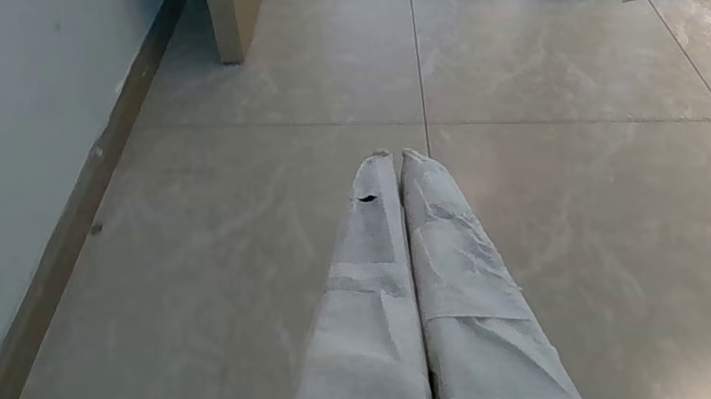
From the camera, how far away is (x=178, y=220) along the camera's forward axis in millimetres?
1006

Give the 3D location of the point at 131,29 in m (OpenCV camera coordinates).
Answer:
(-0.469, -0.355, 1.211)

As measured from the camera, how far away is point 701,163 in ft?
3.547

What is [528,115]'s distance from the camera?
3.889ft

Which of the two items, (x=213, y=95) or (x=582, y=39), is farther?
(x=582, y=39)

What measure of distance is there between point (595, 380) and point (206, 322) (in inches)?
21.85

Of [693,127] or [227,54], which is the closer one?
[693,127]

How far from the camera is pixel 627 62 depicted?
1314 millimetres

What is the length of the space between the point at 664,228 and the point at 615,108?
12.70 inches

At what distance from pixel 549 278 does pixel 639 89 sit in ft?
1.868

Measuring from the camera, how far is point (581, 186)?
104.6 cm

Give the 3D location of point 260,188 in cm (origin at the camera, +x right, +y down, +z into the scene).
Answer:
(-17.3, -1.8, 105.5)

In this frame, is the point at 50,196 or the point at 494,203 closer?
the point at 50,196

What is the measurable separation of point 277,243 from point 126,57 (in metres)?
0.546

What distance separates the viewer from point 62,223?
3.012 feet

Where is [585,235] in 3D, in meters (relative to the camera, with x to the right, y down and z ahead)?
(0.381, 0.060, 0.971)

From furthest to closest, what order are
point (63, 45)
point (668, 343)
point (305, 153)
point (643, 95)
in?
point (643, 95), point (305, 153), point (63, 45), point (668, 343)

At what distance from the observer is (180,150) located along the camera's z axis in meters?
1.133

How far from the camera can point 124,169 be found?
1098 millimetres

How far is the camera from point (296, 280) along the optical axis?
91.5 cm

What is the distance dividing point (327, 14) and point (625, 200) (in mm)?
853

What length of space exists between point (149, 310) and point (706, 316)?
82.9 centimetres

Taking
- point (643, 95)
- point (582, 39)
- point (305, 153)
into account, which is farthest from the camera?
point (582, 39)
